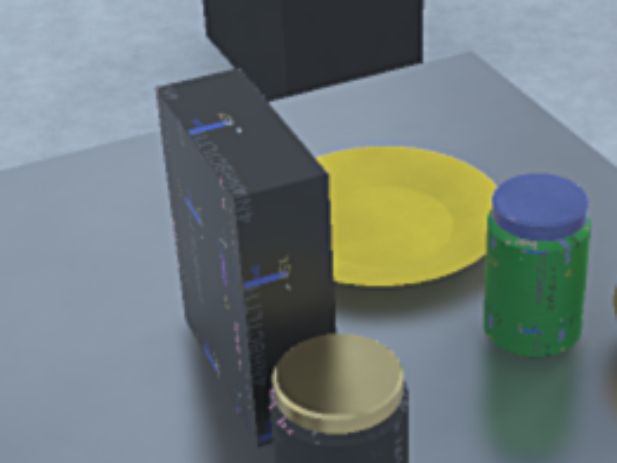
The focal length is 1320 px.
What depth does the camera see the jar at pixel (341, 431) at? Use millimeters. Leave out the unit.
786

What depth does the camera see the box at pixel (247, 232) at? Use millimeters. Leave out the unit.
800

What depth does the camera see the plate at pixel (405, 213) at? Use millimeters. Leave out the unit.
1117

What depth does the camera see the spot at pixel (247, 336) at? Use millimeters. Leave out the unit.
844

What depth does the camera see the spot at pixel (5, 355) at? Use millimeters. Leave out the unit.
994

